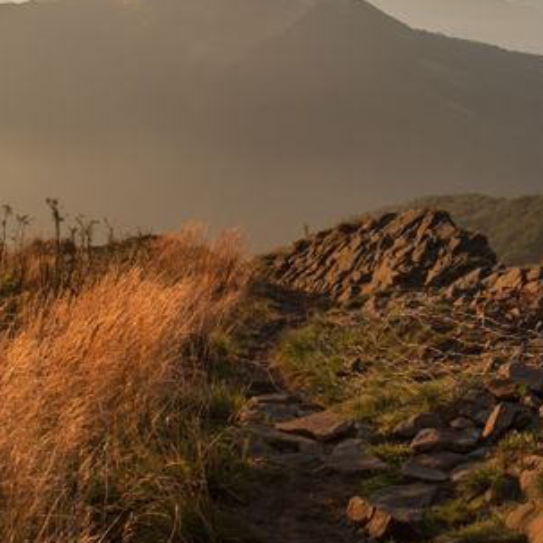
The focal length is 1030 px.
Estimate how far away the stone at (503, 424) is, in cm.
685.5
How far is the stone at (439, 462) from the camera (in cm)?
664.6
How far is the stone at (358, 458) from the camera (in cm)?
683.4
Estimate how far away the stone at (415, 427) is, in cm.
723.0
